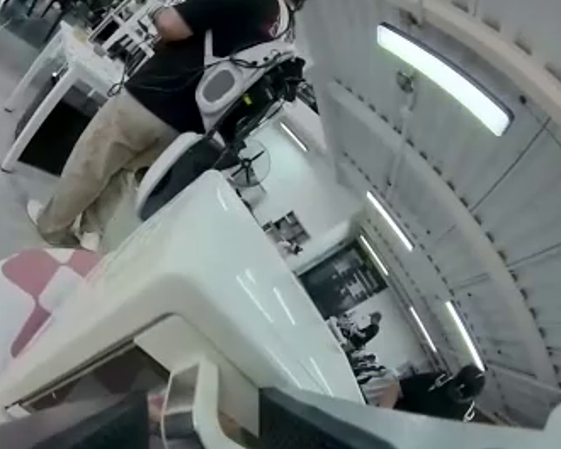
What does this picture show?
It shows a tilted, wide-angle view of a bright indoor workspace with people, equipment and a glossy white object close to the camera.
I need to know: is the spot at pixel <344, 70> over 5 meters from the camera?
no
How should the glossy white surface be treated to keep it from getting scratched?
Touch it gently, without scraping.
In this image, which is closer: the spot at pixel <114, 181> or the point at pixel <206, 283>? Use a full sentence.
Of the two, the spot at pixel <114, 181> and the point at pixel <206, 283>, the one nearest the camera is the point at pixel <206, 283>.
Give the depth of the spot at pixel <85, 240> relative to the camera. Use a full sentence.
Seen from the camera, the spot at pixel <85, 240> lies at a depth of 1.061 meters.
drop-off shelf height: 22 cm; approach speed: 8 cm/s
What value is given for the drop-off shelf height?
The drop-off shelf height is given as 22 cm.
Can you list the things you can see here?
I can see people in dark tops, a white table, a fan, long ceiling lights, a dark wall panel and a large glossy white object.
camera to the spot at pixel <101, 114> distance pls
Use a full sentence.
The spot at pixel <101, 114> has a depth from the camera of 0.872 meters.
